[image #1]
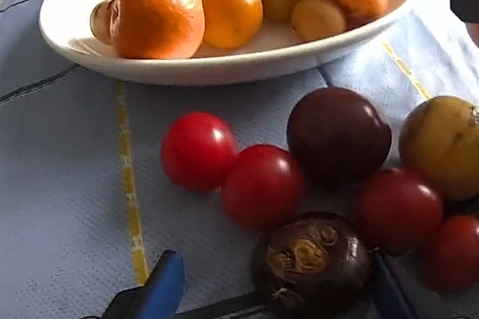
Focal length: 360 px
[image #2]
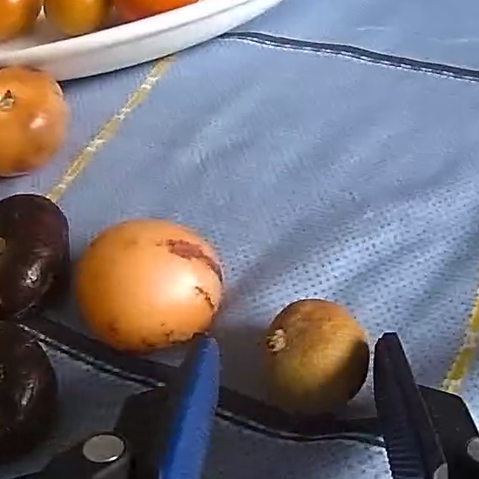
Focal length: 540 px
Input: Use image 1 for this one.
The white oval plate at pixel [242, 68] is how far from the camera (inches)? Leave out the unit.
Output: 5.5
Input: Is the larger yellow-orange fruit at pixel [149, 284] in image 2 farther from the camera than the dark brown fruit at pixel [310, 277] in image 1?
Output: yes
